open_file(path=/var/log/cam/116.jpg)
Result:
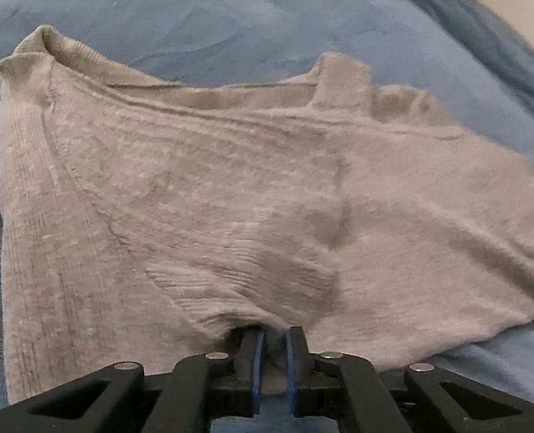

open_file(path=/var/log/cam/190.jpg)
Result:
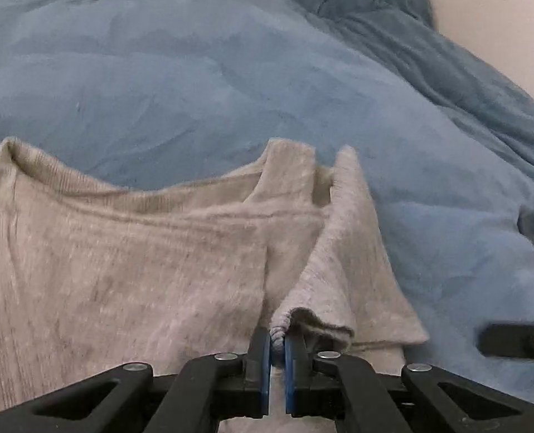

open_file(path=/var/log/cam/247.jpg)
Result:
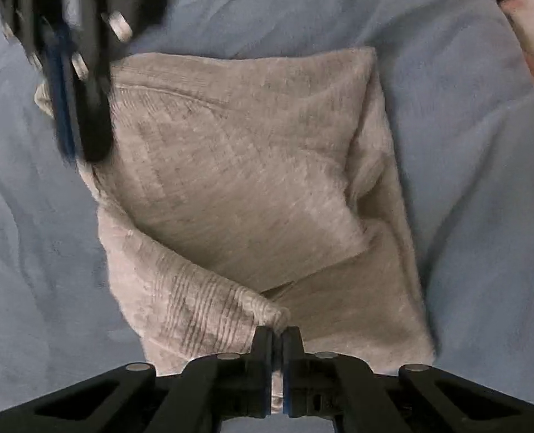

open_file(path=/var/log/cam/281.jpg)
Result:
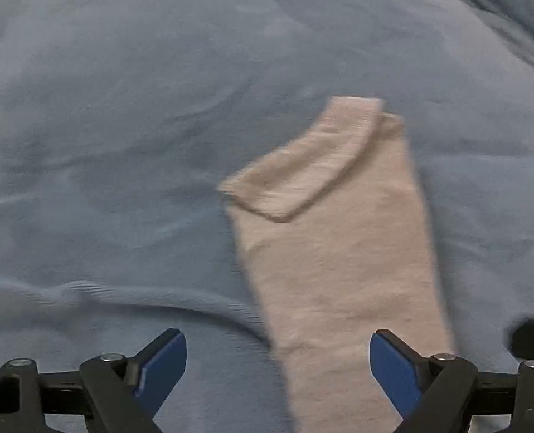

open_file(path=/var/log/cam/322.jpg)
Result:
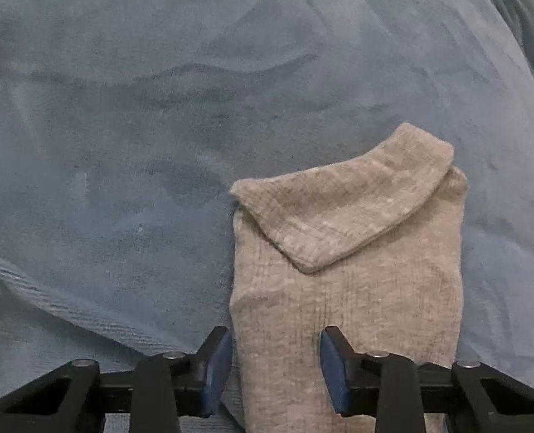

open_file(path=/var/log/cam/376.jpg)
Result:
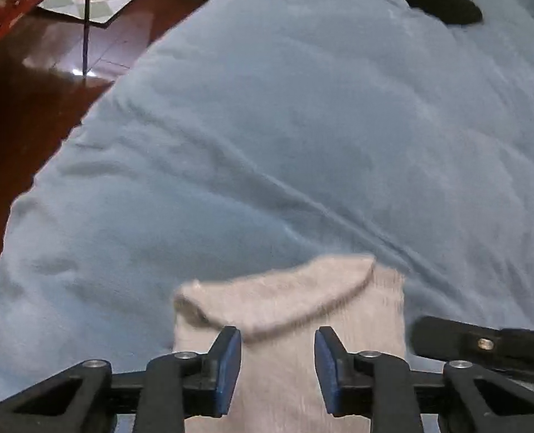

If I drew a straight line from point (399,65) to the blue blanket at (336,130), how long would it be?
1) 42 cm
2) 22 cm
2
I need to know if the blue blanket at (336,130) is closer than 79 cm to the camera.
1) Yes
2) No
1
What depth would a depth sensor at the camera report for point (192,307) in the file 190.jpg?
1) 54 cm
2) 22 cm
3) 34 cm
2
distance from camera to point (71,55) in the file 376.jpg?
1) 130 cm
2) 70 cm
1
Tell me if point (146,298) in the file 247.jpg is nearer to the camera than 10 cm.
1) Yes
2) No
2
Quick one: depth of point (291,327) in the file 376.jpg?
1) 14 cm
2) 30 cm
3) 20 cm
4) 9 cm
3
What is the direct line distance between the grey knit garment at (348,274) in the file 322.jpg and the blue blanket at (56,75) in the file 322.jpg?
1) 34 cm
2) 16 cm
2
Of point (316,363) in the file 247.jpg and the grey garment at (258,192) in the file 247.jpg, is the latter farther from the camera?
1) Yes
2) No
1
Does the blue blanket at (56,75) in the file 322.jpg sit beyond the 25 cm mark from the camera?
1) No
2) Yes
1
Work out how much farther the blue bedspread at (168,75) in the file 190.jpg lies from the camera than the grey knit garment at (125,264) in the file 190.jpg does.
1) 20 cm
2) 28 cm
1
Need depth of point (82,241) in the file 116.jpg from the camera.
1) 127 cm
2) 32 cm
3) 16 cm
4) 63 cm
3
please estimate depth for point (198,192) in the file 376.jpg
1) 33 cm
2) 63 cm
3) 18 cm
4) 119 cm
1
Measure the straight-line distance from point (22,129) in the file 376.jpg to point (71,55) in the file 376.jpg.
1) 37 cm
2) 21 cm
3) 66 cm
1
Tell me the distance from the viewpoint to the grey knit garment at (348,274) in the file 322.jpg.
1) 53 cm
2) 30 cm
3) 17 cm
3
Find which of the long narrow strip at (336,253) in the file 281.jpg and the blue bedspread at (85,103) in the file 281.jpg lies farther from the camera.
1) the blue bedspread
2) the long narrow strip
1
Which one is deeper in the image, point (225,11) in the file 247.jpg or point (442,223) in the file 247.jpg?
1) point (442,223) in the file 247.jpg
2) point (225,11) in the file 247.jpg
2
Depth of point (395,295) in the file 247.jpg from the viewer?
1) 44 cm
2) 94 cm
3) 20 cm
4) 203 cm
3
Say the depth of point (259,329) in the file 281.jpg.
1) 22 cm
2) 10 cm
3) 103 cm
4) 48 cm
1
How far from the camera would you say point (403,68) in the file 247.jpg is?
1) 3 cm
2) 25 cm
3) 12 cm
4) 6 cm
2
